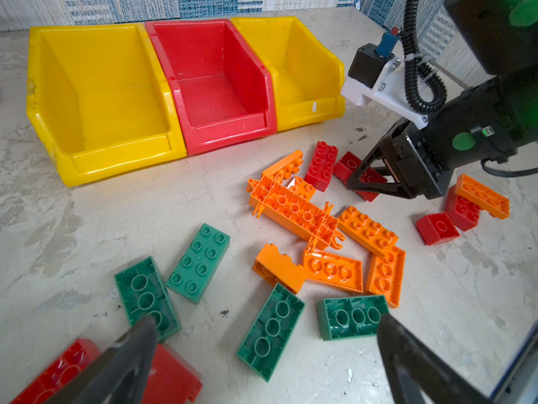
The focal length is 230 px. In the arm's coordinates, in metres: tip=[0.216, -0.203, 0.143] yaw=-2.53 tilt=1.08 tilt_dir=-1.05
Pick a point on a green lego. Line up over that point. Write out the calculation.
Green lego: pixel (264, 344)
Going straight down, the gripper lands at: (242, 344)
Gap right in the image: about 0.019 m
Gap up in the image: about 0.000 m
Image right, in the arm's axes = (cos(yaw), sin(yaw)) = (cos(-2.53), sin(-2.53)) = (-0.819, -0.574)
Image up, in the arm's axes = (-sin(yaw), cos(yaw)) = (0.574, -0.819)
Move = gap right * image right + gap up * image up = 0.019 * (-0.819, -0.574) + 0.000 * (0.574, -0.819) = (-0.016, -0.011) m
New position = tip + move = (0.216, -0.203) + (-0.016, -0.011) = (0.200, -0.214) m
Distance to move = sqrt((-0.016)^2 + (-0.011)^2) = 0.019 m
Already lined up (within 0.02 m)? 0.019 < 0.02, so yes
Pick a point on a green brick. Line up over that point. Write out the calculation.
Green brick: pixel (141, 287)
Going straight down, the gripper lands at: (242, 344)
Gap right in the image: about -0.091 m
Gap up in the image: about 0.041 m
Image right, in the arm's axes = (cos(yaw), sin(yaw)) = (cos(-2.53), sin(-2.53)) = (-0.819, -0.574)
Image up, in the arm's axes = (-sin(yaw), cos(yaw)) = (0.574, -0.819)
Move = gap right * image right + gap up * image up = -0.091 * (-0.819, -0.574) + 0.041 * (0.574, -0.819) = (0.098, 0.019) m
New position = tip + move = (0.216, -0.203) + (0.098, 0.019) = (0.314, -0.184) m
Distance to move = sqrt(0.098^2 + 0.019^2) = 0.100 m
Already lined up (within 0.02 m)? 0.100 >= 0.02, so no
